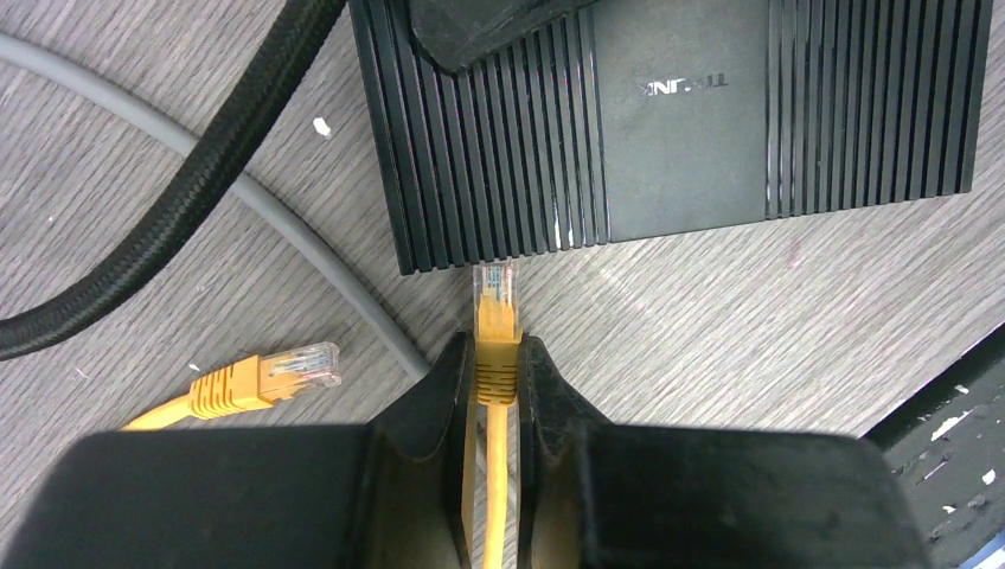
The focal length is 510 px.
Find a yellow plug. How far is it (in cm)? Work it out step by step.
Position in the image: (242, 388)
Edge pixels: (226, 368), (234, 412)
Apparent size = sqrt((234 - 226)**2 + (412 - 368)**2) = 45 px
Actual size ~ 1.3 cm
Distance = focal length * actual size / apparent size = 510 * 1.3 / 45 = 14.7 cm
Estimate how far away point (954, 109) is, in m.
0.117
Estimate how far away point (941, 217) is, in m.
0.153
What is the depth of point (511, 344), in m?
0.136
